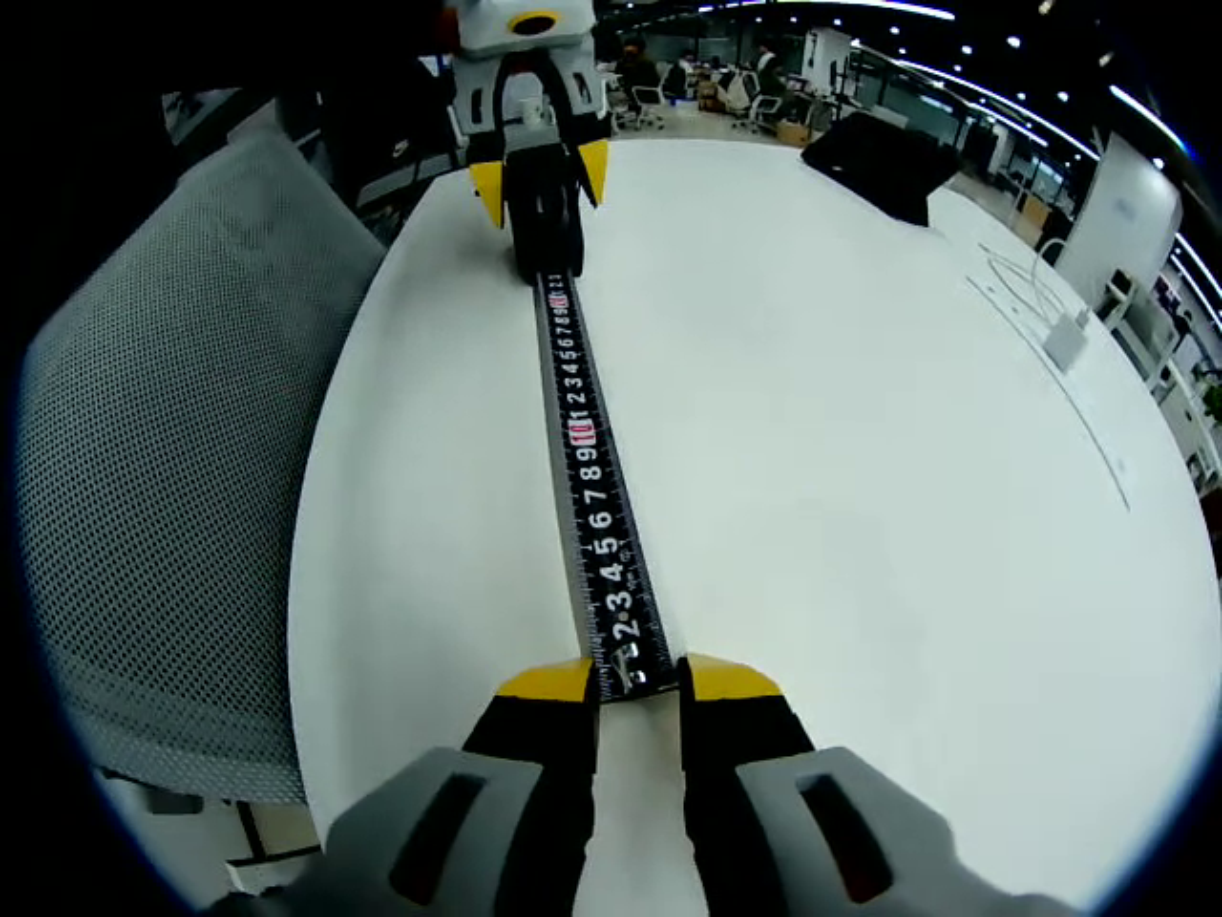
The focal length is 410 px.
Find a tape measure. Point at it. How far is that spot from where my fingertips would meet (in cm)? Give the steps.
Where the fingertips would meet: at (639, 655), depth ~ 12.5 cm
Tape measure: at (604, 558), depth ~ 13.7 cm
Ahead = object depth - fingertip depth = 13.7 - 12.5 = 1.2 cm
Right of the fingertips ~ -1.2 cm
Down from the fingertips ~ -3.1 cm
Distance = sqrt(ahead**2 + right**2 + down**2) = sqrt(1.2**2 + (-1.2)**2 + (-3.1)**2) = 3.5 cm
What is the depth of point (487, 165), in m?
0.190
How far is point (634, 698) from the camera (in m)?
0.114
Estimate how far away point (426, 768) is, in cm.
4.7
